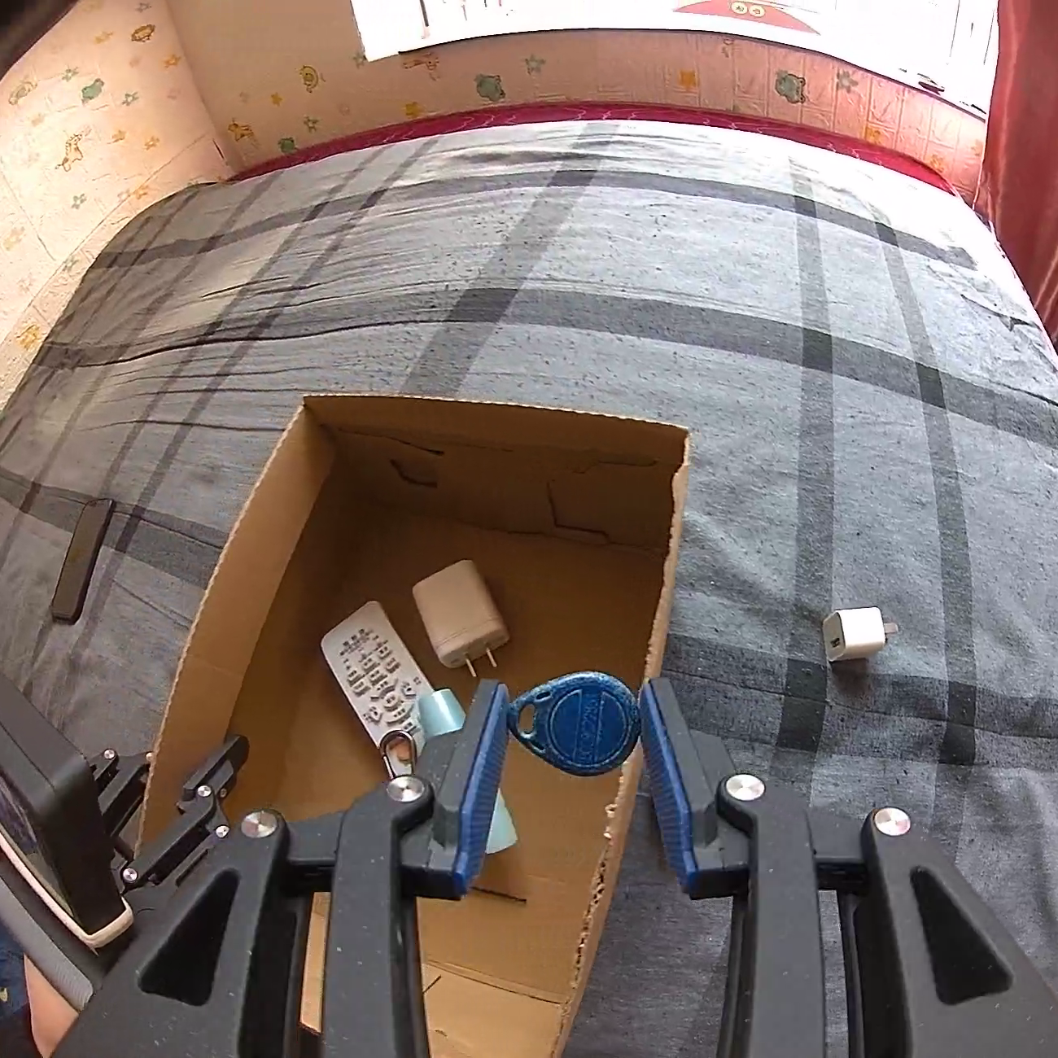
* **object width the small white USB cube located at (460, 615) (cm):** 4.2
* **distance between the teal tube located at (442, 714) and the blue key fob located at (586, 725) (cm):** 14.7
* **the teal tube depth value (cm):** 23.7
